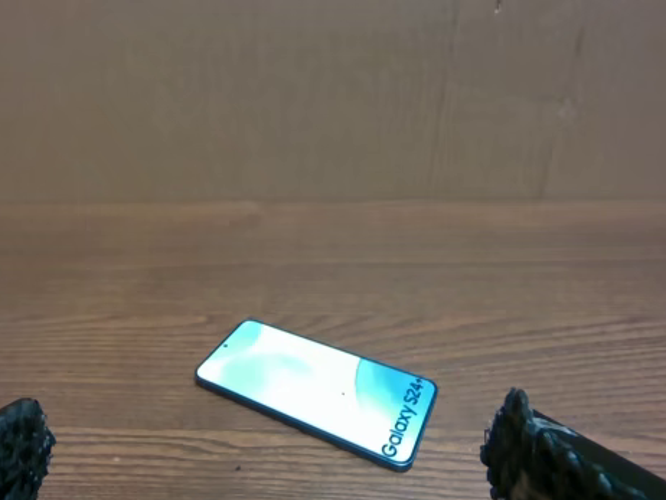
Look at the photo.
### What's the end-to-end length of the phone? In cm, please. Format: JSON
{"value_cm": 15.5}

